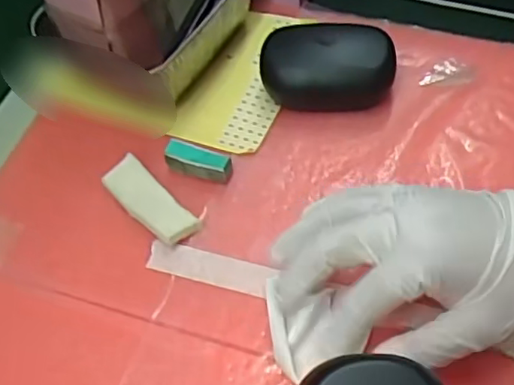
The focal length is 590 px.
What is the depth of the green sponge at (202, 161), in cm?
36.5
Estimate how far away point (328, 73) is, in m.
0.366
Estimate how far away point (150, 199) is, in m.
0.353
